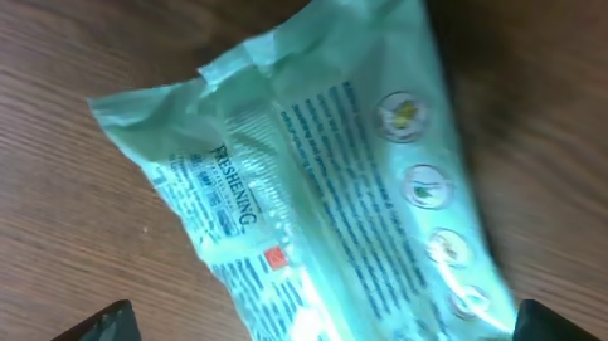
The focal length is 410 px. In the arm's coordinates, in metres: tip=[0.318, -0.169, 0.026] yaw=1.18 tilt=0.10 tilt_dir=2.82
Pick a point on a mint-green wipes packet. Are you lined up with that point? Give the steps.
Mint-green wipes packet: at (296, 150)
Going straight down, the gripper lands at: (329, 298)
Gap right in the image ~ -0.008 m
Gap up in the image ~ 0.038 m
Image right, in the arm's axes = (cos(yaw), sin(yaw)) = (cos(1.18), sin(1.18)) = (0.381, 0.925)
Image up, in the arm's axes = (-sin(yaw), cos(yaw)) = (-0.925, 0.381)
Move = gap right * image right + gap up * image up = -0.008 * (0.381, 0.925) + 0.038 * (-0.925, 0.381) = (-0.038, 0.007) m
Goal = tip + move = (0.318, -0.169) + (-0.038, 0.007) = (0.280, -0.162) m
Length of the move = sqrt((-0.038)**2 + 0.007**2) = 0.039 m
Lined up (within 0.02 m)? 0.039 >= 0.02, so no
